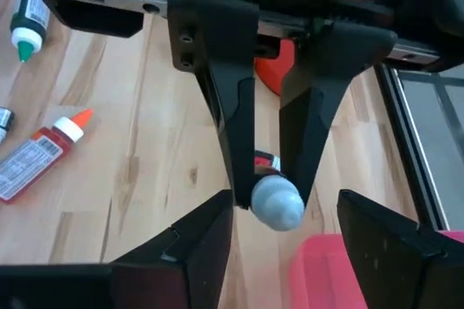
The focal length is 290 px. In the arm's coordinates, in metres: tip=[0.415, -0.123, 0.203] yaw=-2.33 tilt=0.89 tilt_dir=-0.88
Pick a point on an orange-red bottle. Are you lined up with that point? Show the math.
Orange-red bottle: at (15, 174)
Spot straight below the gripper: (292, 205)
Gap right in the image ≈ -0.219 m
Gap up in the image ≈ 0.077 m
Image right, in the arm's axes = (cos(yaw), sin(yaw)) = (cos(-2.33), sin(-2.33)) = (-0.688, -0.725)
Image up, in the arm's axes = (-sin(yaw), cos(yaw)) = (0.725, -0.688)
Move = gap right * image right + gap up * image up = -0.219 * (-0.688, -0.725) + 0.077 * (0.725, -0.688) = (0.206, 0.106) m
Goal = tip + move = (0.415, -0.123) + (0.206, 0.106) = (0.621, -0.017) m
Length of the move = sqrt(0.206^2 + 0.106^2) = 0.232 m
Lined up (within 0.02 m)? 0.232 >= 0.02, so no
